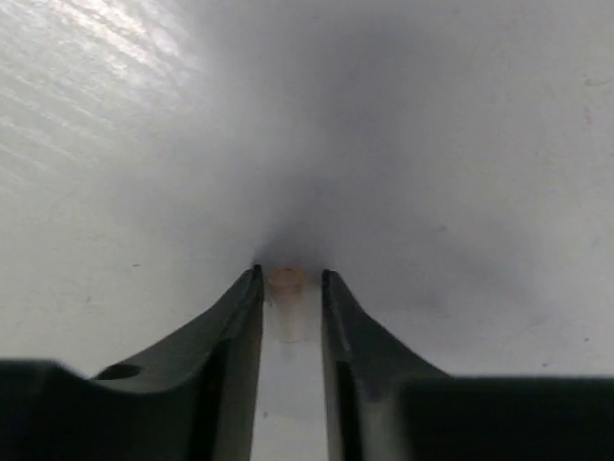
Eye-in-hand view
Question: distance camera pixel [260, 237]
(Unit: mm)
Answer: I'd say 144 millimeters.

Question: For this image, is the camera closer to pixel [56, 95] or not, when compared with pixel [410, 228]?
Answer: yes

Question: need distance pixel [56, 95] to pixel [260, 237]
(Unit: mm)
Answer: About 63 millimeters.

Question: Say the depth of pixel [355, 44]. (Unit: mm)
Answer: Depth: 115 millimeters.

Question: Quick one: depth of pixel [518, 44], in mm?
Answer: 118 millimeters from the camera.

